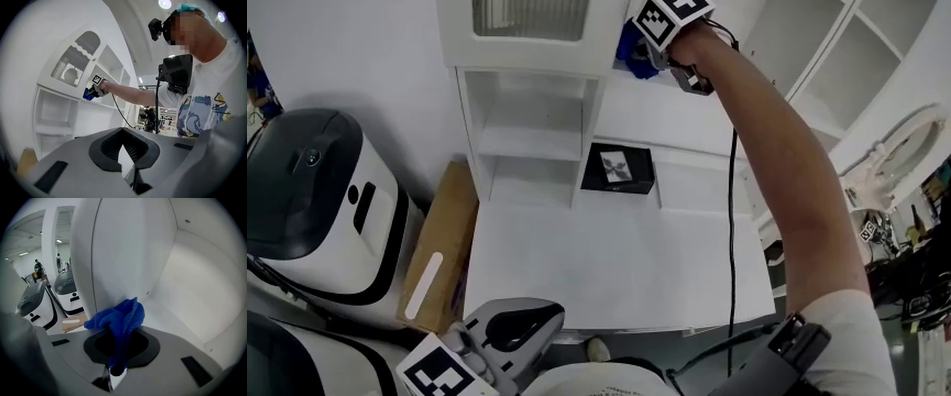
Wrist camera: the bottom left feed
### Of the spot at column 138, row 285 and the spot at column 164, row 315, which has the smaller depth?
the spot at column 138, row 285

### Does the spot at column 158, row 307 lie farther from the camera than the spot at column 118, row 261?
yes

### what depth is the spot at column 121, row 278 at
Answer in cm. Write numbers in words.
eight centimetres

